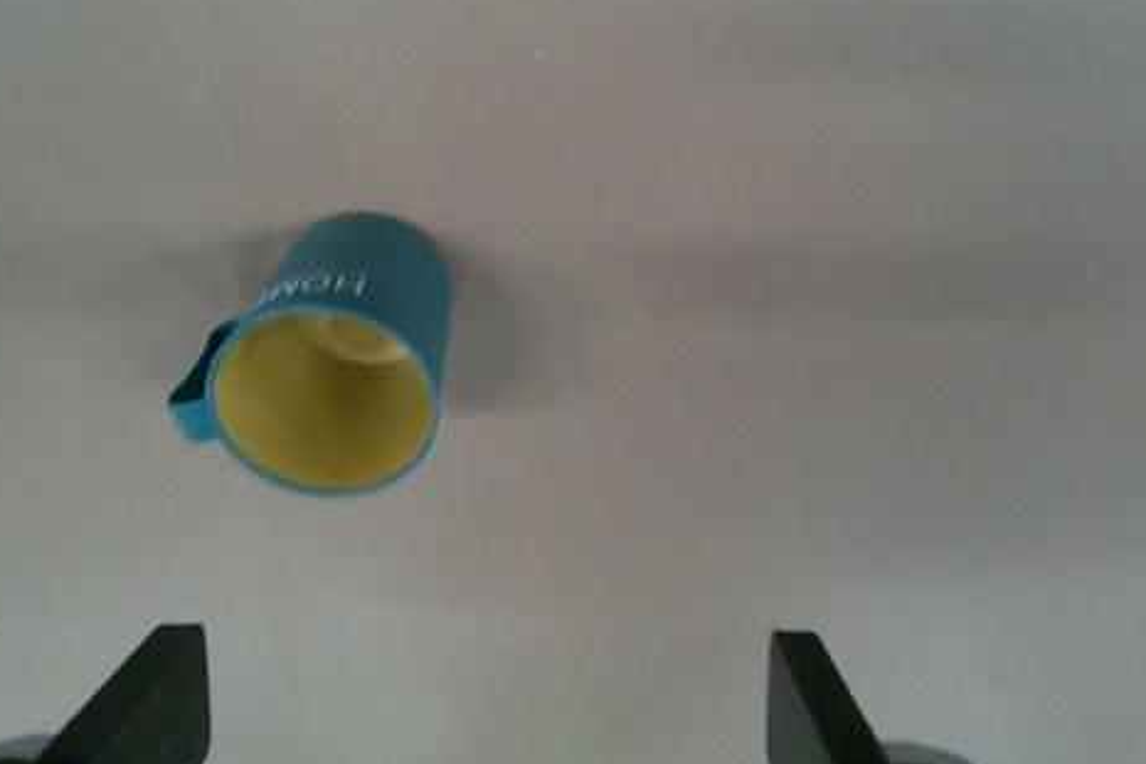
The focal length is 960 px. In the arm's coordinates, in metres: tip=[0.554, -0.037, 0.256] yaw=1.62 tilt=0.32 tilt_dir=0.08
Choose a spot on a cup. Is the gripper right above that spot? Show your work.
Cup: pixel (336, 363)
Where the gripper would land: (521, 178)
Error right in the picture ≈ -0.086 m
Error up in the picture ≈ -0.085 m
Picture right, in the arm's axes = (cos(yaw), sin(yaw)) = (cos(1.62), sin(1.62)) = (-0.049, 0.999)
Picture up, in the arm's axes = (-sin(yaw), cos(yaw)) = (-0.999, -0.049)
Move = error right · picture right + error up · picture up = -0.086 · (-0.049, 0.999) + (-0.085) · (-0.999, -0.049) = (0.089, -0.082) m
Goal = tip + move = (0.554, -0.037) + (0.089, -0.082) = (0.643, -0.119) m
Distance to move = √(0.089² + (-0.082)²) = 0.121 m
Lined up (within 0.02 m)? 0.121 ≥ 0.02, so no
